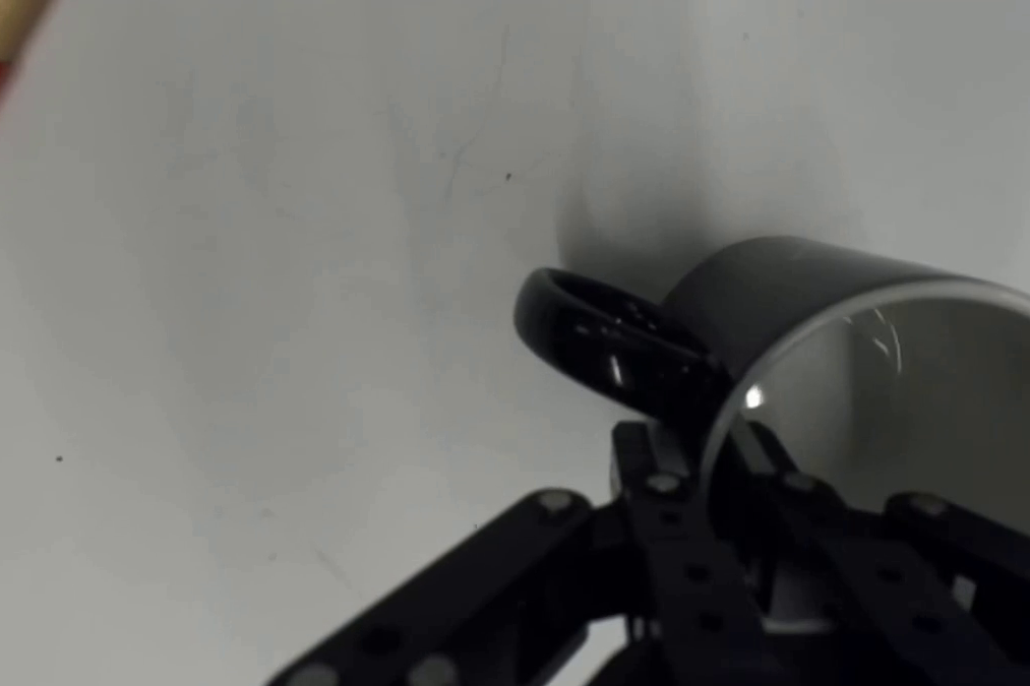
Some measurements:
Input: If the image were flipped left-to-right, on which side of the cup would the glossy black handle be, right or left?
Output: Right.
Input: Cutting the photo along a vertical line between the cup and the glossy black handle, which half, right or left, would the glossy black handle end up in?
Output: Left.
